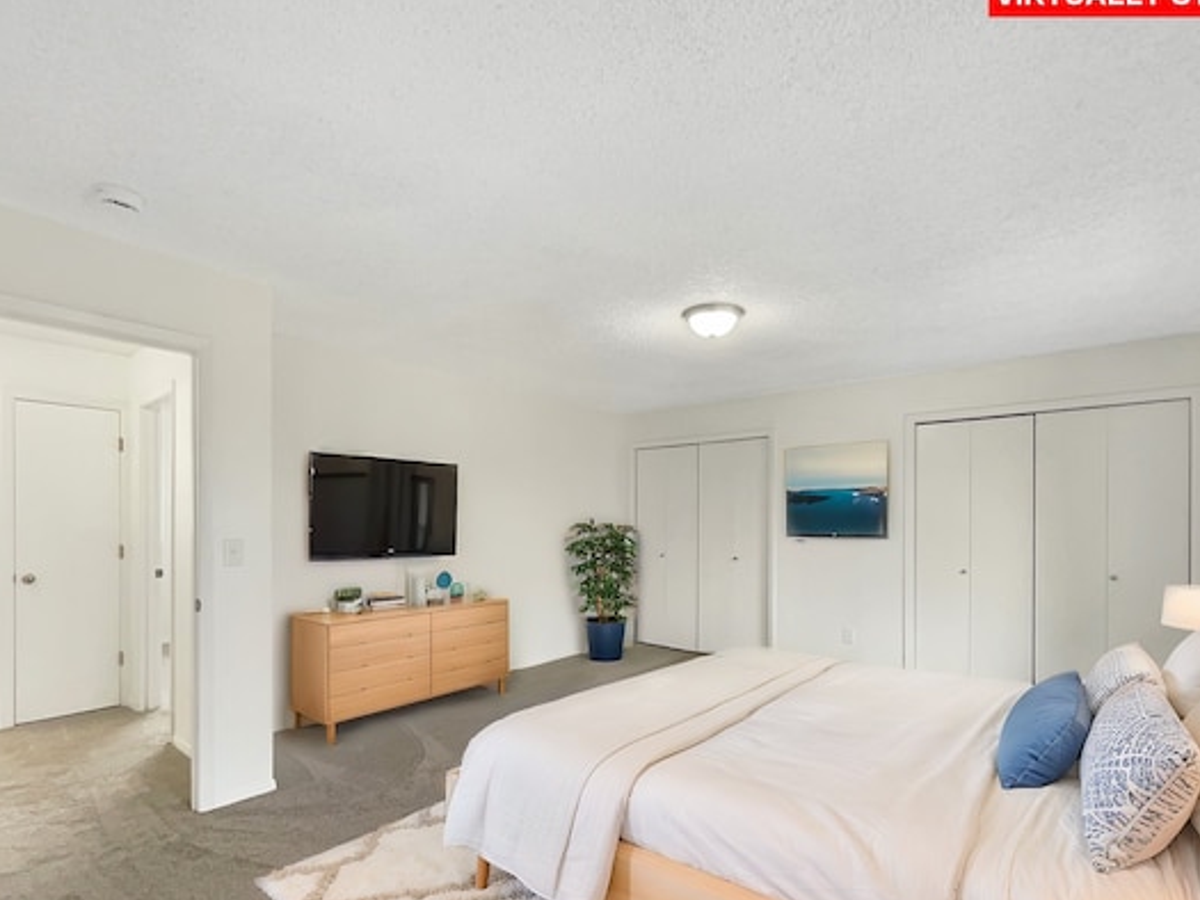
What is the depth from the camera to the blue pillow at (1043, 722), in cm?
171.1
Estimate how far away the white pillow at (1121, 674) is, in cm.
197.7
